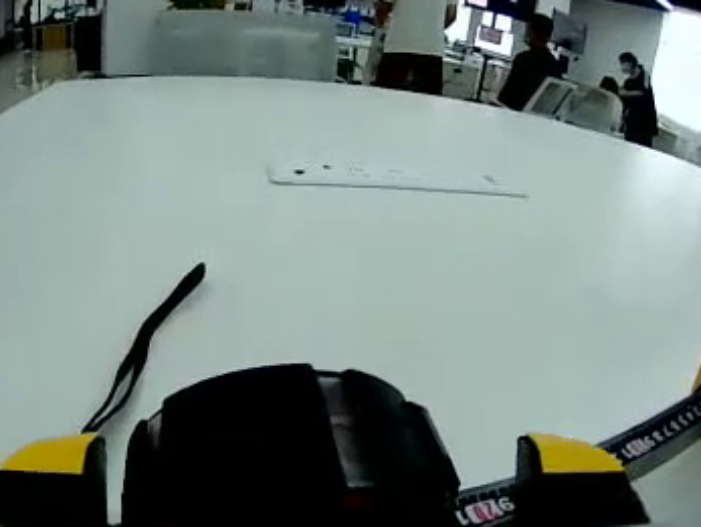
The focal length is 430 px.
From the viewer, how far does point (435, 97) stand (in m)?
0.989

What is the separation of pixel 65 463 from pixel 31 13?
660.3 centimetres

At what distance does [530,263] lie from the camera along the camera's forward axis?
0.328 metres

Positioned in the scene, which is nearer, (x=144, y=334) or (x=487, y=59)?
(x=144, y=334)

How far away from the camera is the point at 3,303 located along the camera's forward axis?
18.9cm

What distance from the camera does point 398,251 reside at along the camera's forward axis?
312 millimetres

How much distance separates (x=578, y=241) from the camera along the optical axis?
38.7cm

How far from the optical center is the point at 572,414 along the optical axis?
0.639 ft

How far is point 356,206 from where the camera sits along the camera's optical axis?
14.35 inches

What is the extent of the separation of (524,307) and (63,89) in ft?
2.921

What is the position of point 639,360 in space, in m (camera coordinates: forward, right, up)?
(0.239, 0.199, -0.068)

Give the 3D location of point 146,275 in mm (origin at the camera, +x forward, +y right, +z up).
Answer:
(238, -123, -8)

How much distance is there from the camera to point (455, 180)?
46.4cm

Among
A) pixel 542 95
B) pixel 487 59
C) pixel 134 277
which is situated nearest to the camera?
pixel 134 277

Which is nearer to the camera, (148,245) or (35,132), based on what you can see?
(148,245)

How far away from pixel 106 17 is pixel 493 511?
583.3 centimetres

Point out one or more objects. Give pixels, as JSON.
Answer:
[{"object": "black tape measure case", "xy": [277, 493]}]

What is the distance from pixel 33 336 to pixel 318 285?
0.170m
